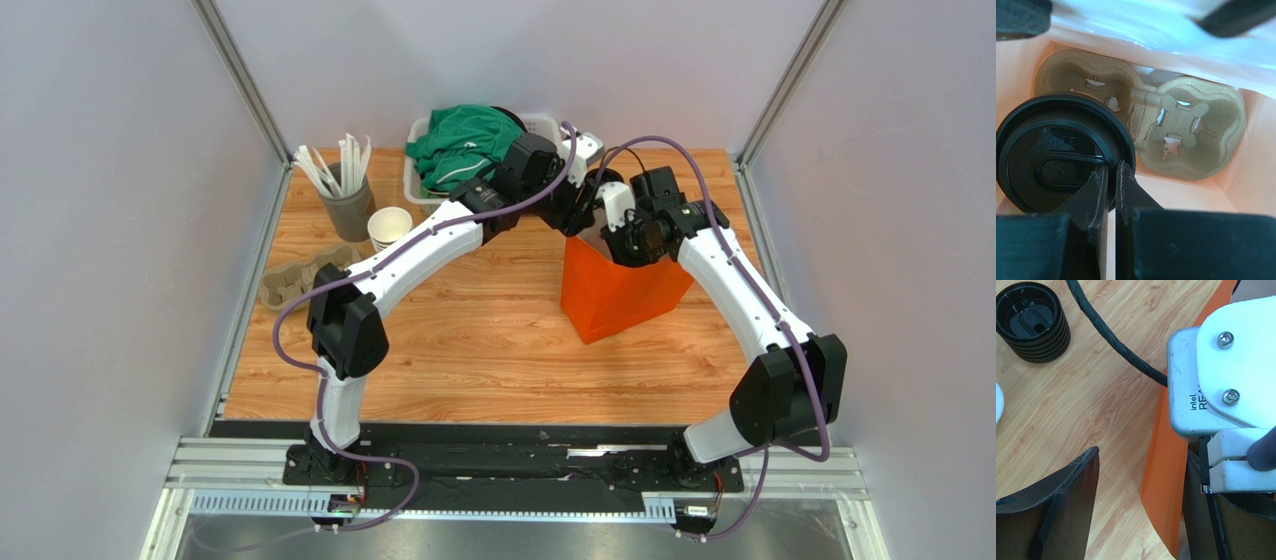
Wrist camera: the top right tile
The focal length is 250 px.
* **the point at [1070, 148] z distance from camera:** 13.9cm
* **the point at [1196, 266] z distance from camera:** 3.1cm
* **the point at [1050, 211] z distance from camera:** 14.6cm
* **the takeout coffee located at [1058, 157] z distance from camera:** 13.8cm
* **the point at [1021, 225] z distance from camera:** 3.2cm
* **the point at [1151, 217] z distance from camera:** 3.4cm
